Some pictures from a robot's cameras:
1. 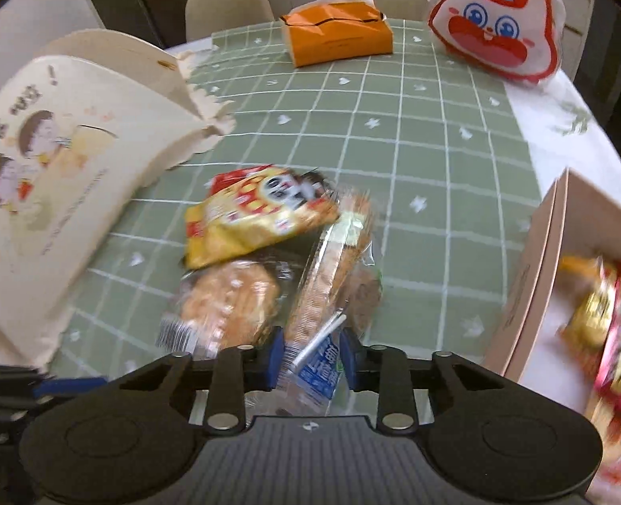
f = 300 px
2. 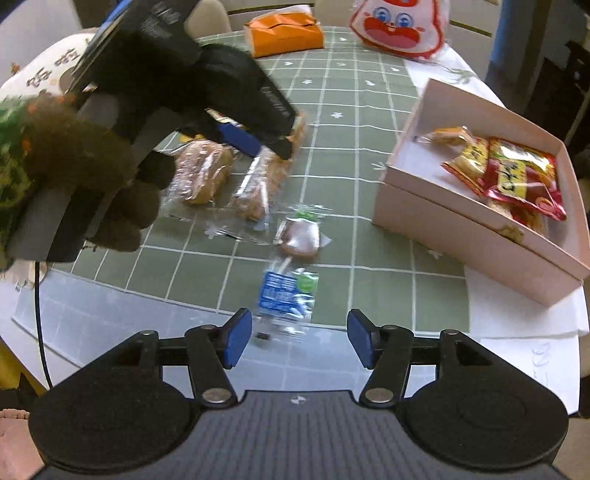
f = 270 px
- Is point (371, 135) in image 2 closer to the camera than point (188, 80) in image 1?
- Yes
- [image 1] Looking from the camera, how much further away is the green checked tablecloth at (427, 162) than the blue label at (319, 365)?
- 12.8 cm
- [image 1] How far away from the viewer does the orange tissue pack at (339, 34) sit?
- 34.0 cm
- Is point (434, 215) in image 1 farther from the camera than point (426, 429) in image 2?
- Yes
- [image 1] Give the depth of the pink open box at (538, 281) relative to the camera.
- 13.8 cm
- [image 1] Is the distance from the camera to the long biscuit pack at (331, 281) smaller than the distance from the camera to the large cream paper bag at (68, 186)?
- Yes
